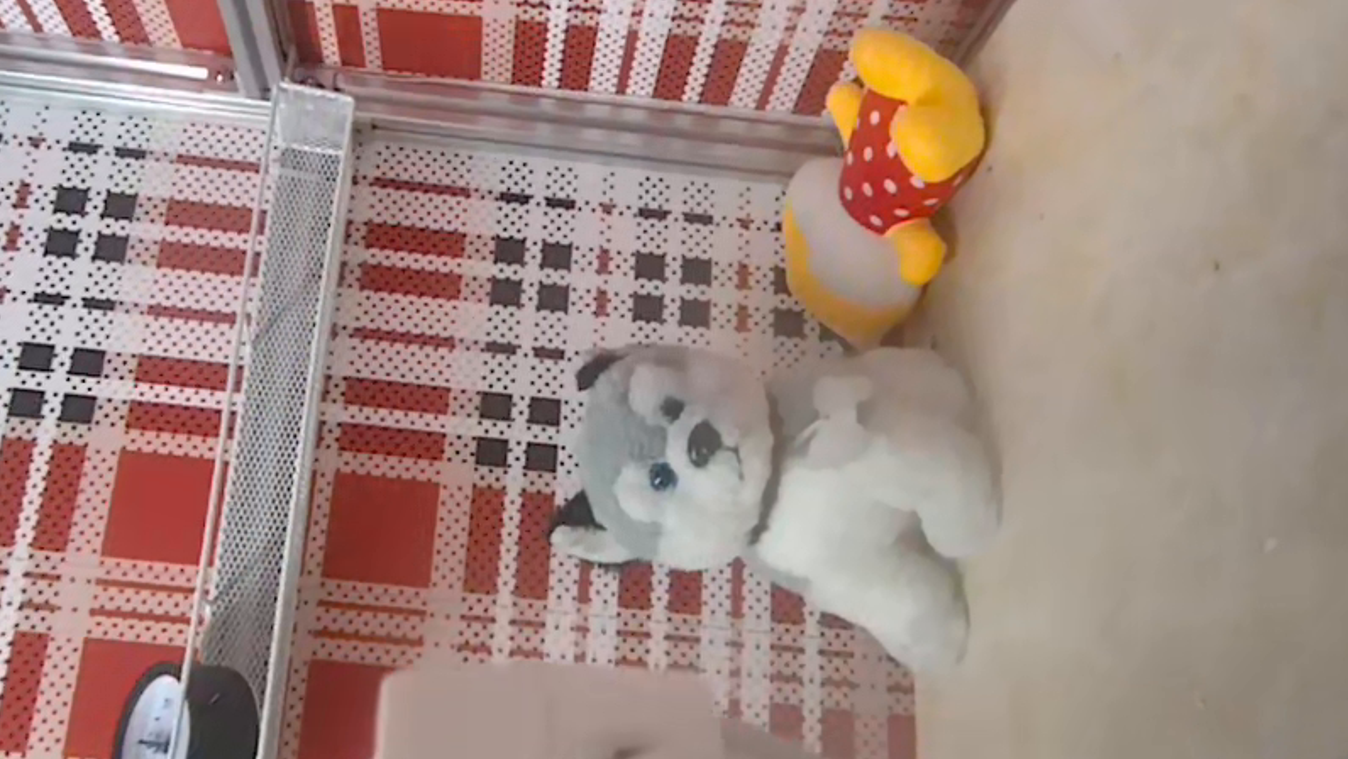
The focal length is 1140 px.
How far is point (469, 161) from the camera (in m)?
0.844
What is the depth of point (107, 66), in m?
0.822
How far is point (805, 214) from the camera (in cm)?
73.4
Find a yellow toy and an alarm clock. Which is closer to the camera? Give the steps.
Yellow toy: at (866, 248), depth ≈ 70.6 cm
Alarm clock: at (188, 734), depth ≈ 60.2 cm
Depths: 60.2 < 70.6
Closer to the camera: alarm clock
